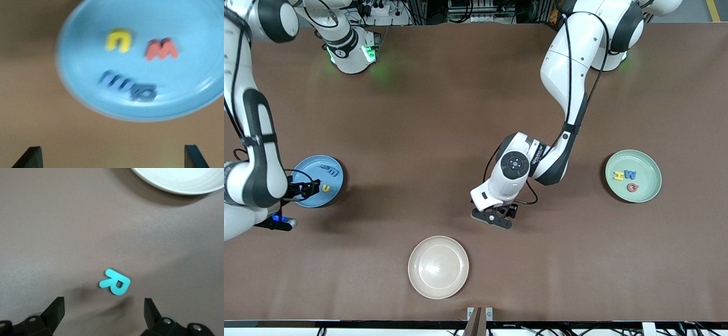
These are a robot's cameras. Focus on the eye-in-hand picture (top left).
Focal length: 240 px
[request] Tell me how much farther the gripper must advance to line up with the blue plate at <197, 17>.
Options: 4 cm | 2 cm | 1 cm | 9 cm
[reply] 9 cm
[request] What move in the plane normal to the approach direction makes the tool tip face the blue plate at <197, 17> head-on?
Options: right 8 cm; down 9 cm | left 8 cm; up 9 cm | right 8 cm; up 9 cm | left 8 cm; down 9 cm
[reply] right 8 cm; up 9 cm
